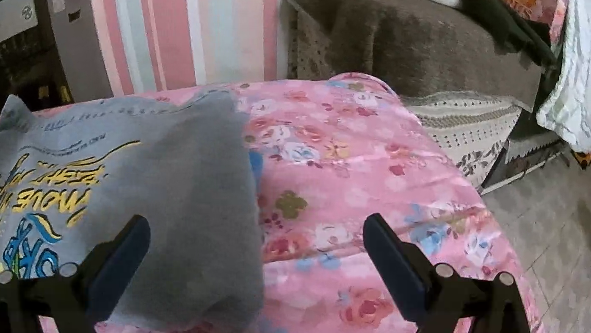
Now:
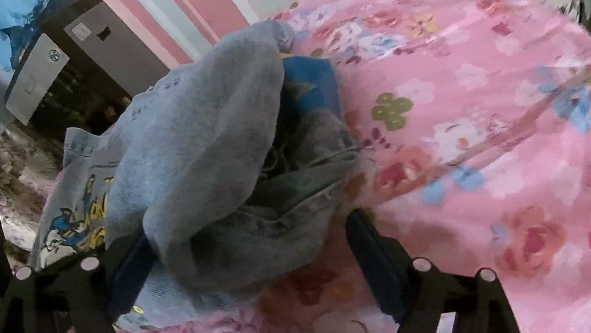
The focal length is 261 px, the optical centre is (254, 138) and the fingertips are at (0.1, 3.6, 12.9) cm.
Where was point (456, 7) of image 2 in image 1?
[370, 143]
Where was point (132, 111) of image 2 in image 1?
[82, 113]
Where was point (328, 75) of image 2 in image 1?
[259, 166]
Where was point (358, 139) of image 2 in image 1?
[261, 217]
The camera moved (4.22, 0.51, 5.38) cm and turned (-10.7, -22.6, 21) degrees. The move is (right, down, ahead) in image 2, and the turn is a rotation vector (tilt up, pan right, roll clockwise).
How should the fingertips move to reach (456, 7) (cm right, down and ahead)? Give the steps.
Match in image 1: (370, 143)
Lens distortion: too large to triangulate
Estimated depth ≈ 15.3 cm
Right of the camera ≈ 17.5 cm
Down from the camera ≈ -11.4 cm
Offset = (right, down, depth) - fingertips = (17.5, -11.4, 15.3) - (0.1, 3.6, 12.9) = (17.4, -15.0, 2.4) cm
Would the fingertips close on that exact spot? no
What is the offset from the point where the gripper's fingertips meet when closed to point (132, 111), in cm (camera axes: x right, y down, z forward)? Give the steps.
Match in image 1: (82, 113)
Lens distortion: too large to triangulate
Estimated depth ≈ 30.7 cm
Right of the camera ≈ -15.6 cm
Down from the camera ≈ -3.5 cm
Offset = (right, down, depth) - fingertips = (-15.6, -3.5, 30.7) - (0.1, 3.6, 12.9) = (-15.7, -7.1, 17.8) cm
Would the fingertips close on that exact spot? no
